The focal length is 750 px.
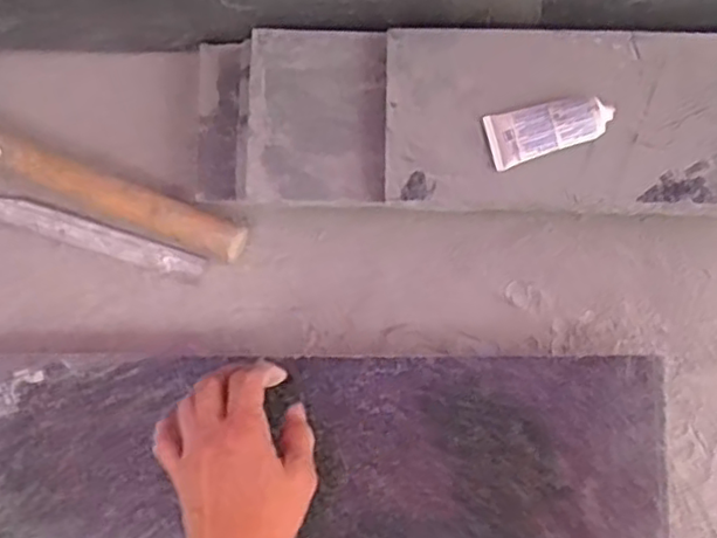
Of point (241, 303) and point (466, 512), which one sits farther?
point (241, 303)

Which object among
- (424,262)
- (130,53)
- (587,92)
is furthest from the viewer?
(130,53)

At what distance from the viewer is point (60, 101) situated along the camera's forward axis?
748 mm

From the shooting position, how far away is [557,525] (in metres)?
0.580

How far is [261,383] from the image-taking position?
0.550m

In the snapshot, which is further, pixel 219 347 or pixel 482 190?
pixel 219 347

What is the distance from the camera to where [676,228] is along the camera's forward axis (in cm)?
65.2

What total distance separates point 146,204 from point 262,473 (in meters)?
0.281

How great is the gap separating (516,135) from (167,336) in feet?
1.150

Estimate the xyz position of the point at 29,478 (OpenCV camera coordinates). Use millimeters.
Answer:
(-259, 167, 624)

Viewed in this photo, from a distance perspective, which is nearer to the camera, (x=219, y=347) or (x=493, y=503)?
(x=493, y=503)

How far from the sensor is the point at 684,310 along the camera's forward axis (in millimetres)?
645

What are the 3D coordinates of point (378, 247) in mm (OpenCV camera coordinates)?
(19, -19, 674)

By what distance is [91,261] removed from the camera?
70.0 centimetres

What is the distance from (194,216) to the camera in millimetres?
673

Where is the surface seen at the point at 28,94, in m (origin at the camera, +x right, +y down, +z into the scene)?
(-0.308, -0.164, 0.753)

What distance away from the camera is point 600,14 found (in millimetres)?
618

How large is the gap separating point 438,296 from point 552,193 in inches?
5.48

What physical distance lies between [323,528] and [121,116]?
419 mm

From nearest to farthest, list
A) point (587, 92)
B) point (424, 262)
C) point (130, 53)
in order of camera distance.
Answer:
point (587, 92) < point (424, 262) < point (130, 53)

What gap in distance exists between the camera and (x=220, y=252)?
2.196 feet

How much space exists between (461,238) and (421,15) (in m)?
0.192

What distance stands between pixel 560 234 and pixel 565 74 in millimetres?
144
